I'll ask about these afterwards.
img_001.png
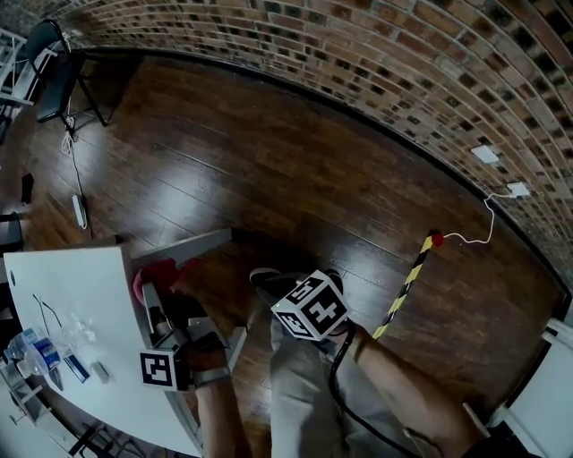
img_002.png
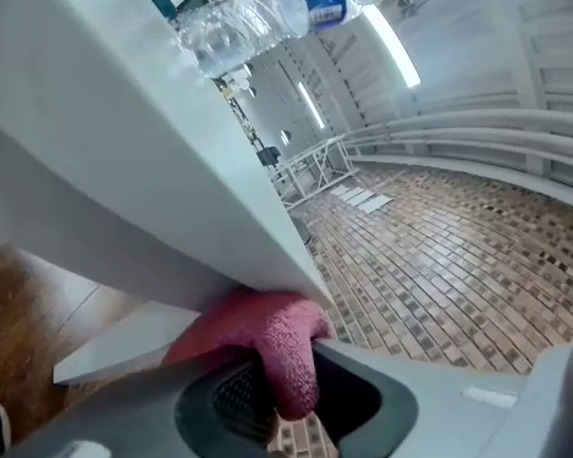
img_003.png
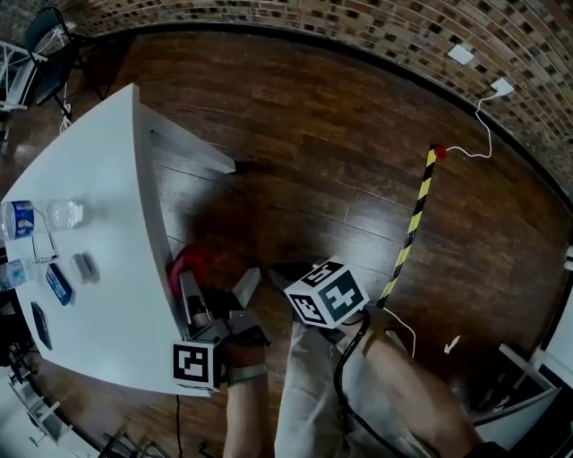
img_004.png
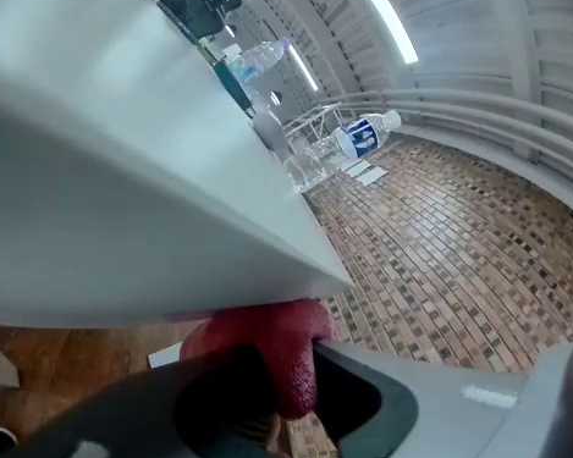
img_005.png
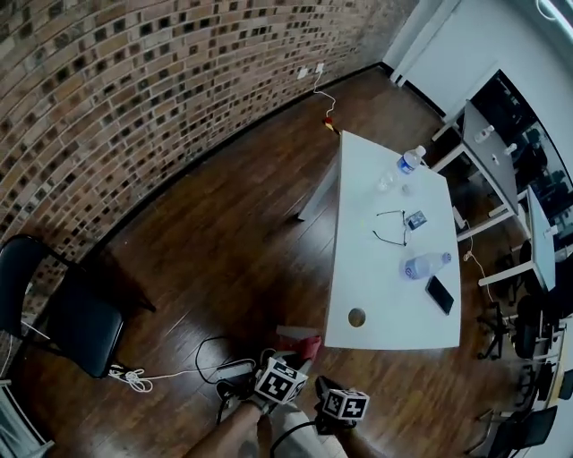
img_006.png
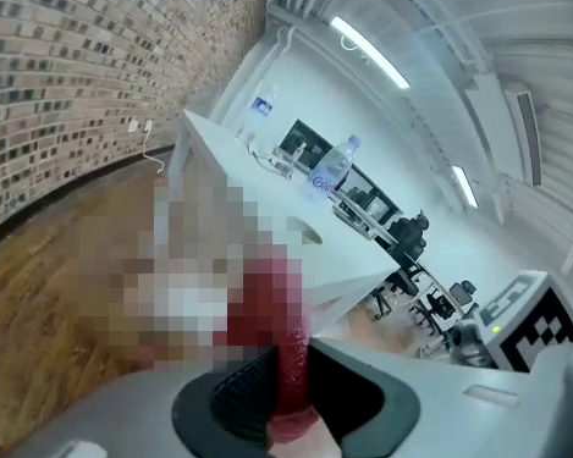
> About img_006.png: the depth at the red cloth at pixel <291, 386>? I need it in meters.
0.080 metres
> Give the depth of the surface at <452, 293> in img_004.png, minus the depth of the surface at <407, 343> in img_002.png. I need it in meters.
0.151 metres
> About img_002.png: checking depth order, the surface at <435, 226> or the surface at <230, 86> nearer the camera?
the surface at <435, 226>
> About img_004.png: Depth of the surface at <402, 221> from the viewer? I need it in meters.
1.257 metres
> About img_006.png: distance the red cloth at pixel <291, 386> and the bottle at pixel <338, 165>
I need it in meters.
0.449 metres
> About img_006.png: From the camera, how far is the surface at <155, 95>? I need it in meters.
1.219 metres
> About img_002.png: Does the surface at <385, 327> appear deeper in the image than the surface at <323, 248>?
no
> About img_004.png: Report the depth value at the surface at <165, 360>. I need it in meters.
0.454 metres
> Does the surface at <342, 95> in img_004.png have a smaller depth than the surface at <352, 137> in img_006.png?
no
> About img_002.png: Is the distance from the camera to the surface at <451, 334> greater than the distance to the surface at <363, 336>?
no
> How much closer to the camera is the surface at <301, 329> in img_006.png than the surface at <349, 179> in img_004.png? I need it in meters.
1.939 metres
